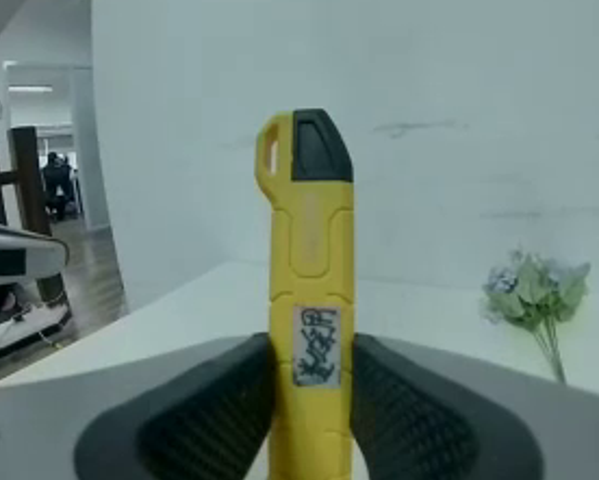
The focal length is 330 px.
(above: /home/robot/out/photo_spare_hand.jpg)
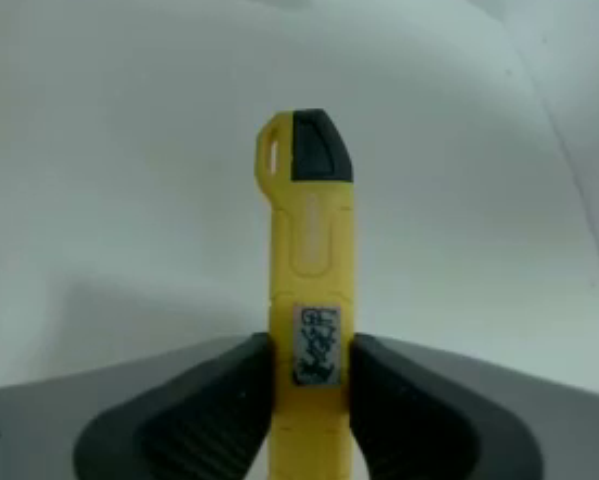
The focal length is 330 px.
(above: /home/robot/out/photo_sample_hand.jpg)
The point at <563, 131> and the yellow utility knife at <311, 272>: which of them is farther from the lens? the point at <563, 131>
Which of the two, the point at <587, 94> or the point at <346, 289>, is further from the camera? the point at <587, 94>
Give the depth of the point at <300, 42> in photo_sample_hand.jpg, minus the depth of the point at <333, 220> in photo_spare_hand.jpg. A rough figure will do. 4 in
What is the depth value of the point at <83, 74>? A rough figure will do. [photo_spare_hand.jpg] 153 in
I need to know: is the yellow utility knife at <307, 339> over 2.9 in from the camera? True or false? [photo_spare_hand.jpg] true
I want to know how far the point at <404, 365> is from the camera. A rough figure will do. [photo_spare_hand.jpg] 4 in
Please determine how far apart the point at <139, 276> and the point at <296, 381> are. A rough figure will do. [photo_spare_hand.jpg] 44 in
